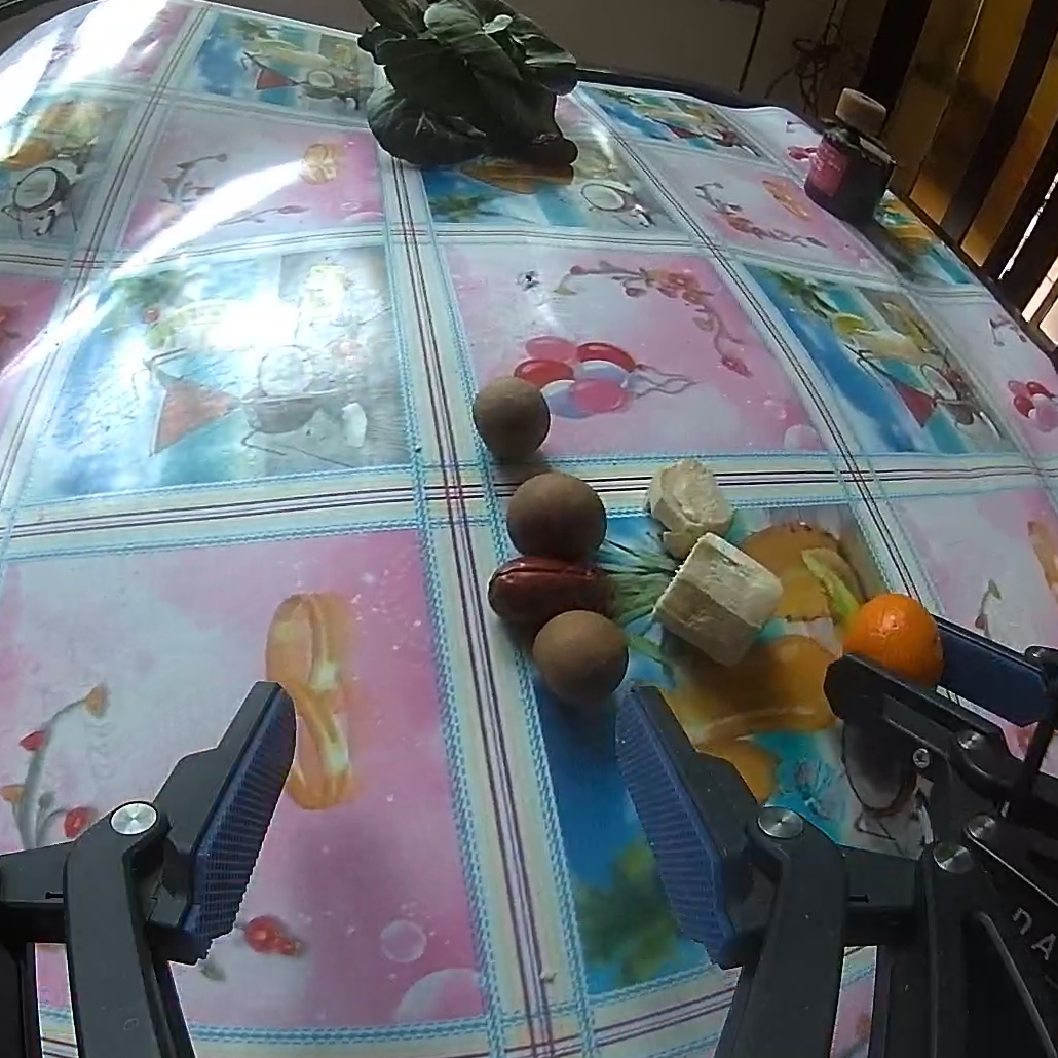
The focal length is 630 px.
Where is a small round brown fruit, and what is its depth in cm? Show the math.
Position in the image: (509, 411)
Edges: (494, 381), (530, 454)
Apparent size = √((530 − 494)² + (454 − 381)²) = 81 px
Actual size ≈ 2.4 cm
Depth = focal length × actual size ÷ apparent size = 630 × 2.4 ÷ 81 = 18.7 cm
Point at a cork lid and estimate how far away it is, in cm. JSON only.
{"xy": [863, 114], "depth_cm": 28.0}
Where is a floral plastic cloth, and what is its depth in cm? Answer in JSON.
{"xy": [104, 429], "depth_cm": 18.5}
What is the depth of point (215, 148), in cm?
28.1
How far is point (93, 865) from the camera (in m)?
0.063
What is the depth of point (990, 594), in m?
0.176
